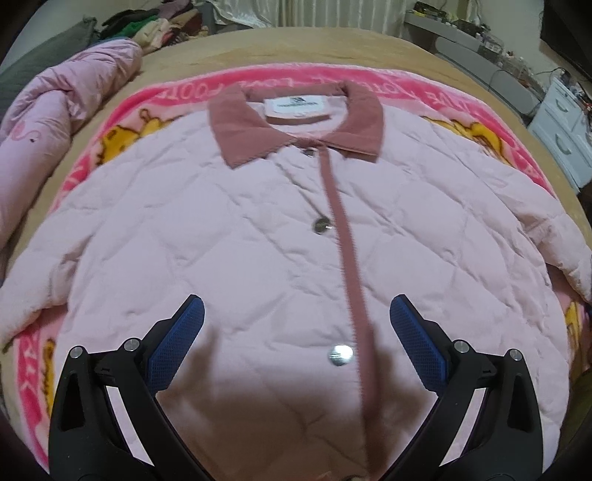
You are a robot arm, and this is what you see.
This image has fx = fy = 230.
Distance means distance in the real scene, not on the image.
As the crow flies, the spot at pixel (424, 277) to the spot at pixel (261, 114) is 269 mm.
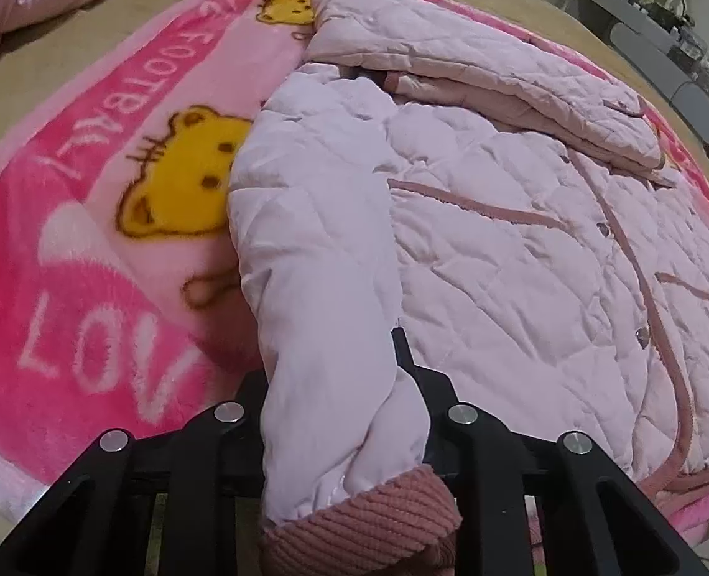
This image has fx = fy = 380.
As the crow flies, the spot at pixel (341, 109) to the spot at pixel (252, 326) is 163 mm.
